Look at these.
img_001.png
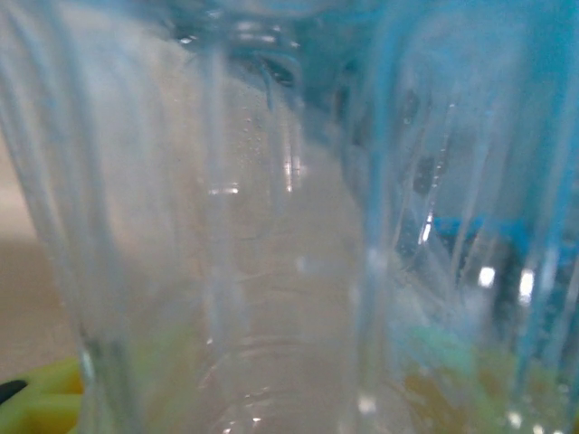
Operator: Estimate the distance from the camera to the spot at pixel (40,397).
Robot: 6.1 cm.
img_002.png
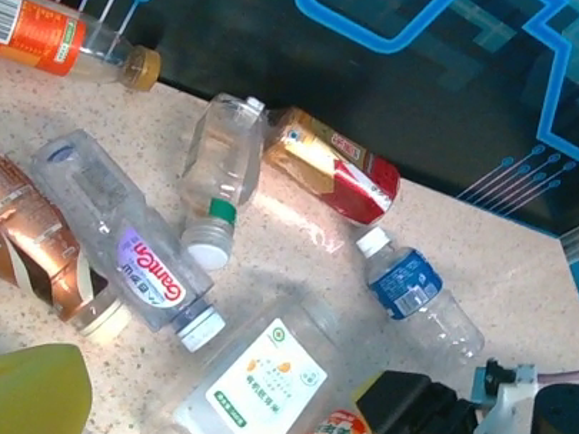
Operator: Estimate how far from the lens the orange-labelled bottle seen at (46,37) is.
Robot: 44.7 cm.
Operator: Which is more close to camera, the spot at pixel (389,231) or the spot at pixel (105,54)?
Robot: The spot at pixel (105,54).
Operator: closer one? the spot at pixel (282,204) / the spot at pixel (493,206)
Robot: The spot at pixel (282,204).
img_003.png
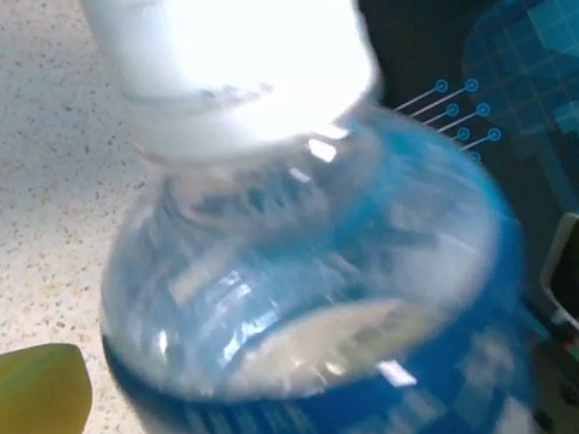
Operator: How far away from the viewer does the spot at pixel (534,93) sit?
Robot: 67.1 cm.
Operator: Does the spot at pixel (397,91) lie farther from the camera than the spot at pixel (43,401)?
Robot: Yes.
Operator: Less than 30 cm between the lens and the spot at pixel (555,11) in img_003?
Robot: No.
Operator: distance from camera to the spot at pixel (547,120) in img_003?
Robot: 66.9 cm.
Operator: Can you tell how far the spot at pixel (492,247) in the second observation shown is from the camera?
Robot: 75.8 cm.
